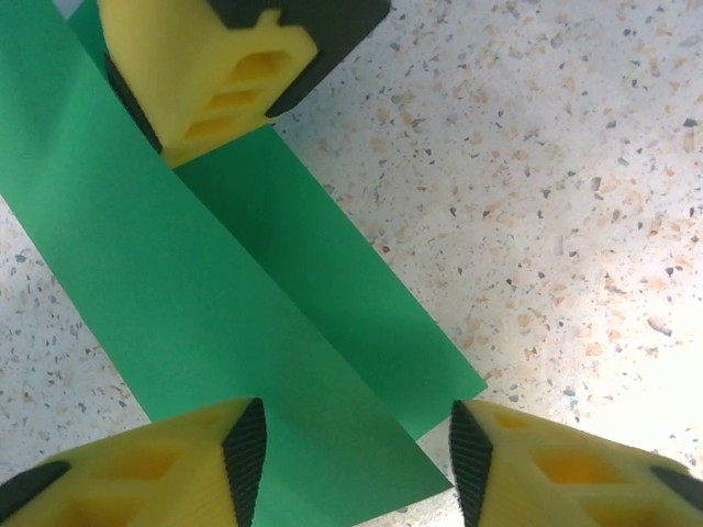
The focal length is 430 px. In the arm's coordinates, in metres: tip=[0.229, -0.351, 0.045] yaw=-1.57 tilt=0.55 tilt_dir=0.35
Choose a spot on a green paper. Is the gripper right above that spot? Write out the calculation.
Green paper: pixel (253, 183)
Spot straight below the gripper: (382, 383)
Error right in the image: about -0.041 m
Error up in the image: about 0.061 m
Image right, in the arm's axes = (cos(yaw), sin(yaw)) = (cos(-1.57), sin(-1.57)) = (0.001, -1.000)
Image up, in the arm's axes = (-sin(yaw), cos(yaw)) = (1.000, 0.001)
Move = error right * image right + error up * image up = -0.041 * (0.001, -1.000) + 0.061 * (1.000, 0.001) = (0.061, 0.041) m
Target = tip + move = (0.229, -0.351) + (0.061, 0.041) = (0.290, -0.310) m
Distance to move = sqrt(0.061^2 + 0.041^2) = 0.073 m
Lined up (within 0.02 m)? 0.073 >= 0.02, so no
